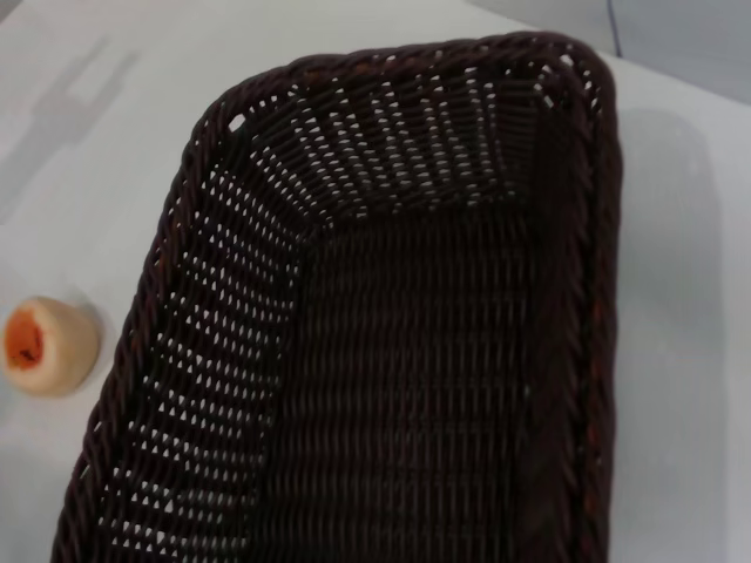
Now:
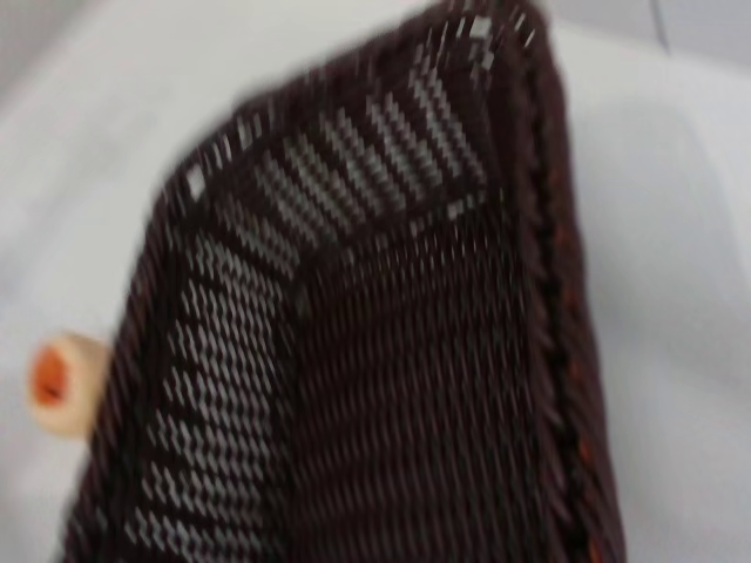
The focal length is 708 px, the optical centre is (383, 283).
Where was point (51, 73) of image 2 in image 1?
out of view
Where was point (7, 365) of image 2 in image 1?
out of view
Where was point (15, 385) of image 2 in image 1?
out of view
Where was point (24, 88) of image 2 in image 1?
out of view
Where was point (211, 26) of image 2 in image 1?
out of view
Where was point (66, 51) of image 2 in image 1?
out of view
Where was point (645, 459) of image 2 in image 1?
hidden
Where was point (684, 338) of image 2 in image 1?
hidden
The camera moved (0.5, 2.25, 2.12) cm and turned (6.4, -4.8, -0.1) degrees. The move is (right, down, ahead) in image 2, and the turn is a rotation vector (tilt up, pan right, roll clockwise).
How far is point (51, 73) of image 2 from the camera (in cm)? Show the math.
Match in image 1: out of view, so can't triangulate
Depth by eye ~ 73.5 cm
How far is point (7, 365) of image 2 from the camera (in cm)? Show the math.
Match in image 1: out of view, so can't triangulate
Depth by eye ~ 51.8 cm
